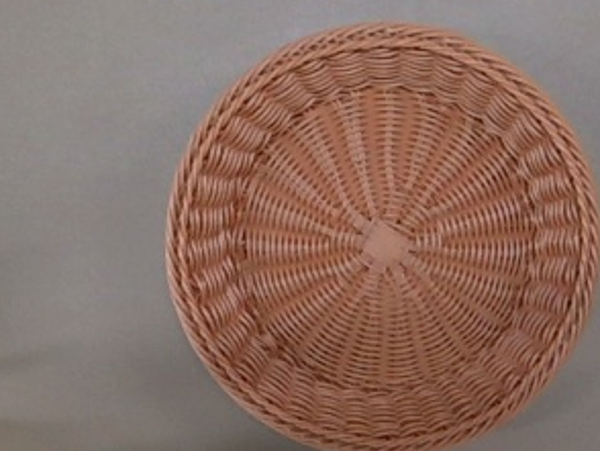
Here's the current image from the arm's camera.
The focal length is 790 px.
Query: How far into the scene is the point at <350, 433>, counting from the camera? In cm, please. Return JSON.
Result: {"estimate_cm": 55.3}
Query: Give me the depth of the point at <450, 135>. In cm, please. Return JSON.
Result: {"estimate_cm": 56.3}
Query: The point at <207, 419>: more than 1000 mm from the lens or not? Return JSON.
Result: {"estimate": false}
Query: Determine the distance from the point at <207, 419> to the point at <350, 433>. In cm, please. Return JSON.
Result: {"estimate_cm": 12.2}
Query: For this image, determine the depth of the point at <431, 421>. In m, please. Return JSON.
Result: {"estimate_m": 0.555}
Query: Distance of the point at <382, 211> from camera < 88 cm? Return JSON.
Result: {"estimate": true}
